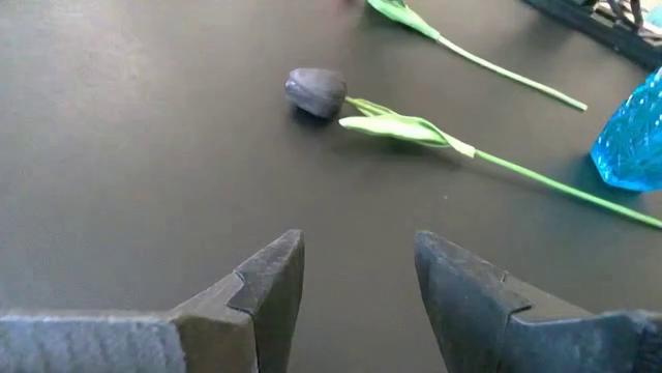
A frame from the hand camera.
What forward distance along the approach axis separates the fingertips from the blue vase? (Unit: mm)
171 mm.
What forward distance along the approach axis separates the fingertips from the green stem at column 639, row 217? (Unit: mm)
152 mm.
What forward distance along the approach axis separates the fingertips from the dark tulip? (Unit: mm)
145 mm.
Side offset from my fingertips to the blue vase? (Unit: mm)
230 mm right.
On which side, left or right, of the fingers is the dark tulip?
Left.
Is the green stem at column 639, row 217 right of the gripper or left of it?
Right.
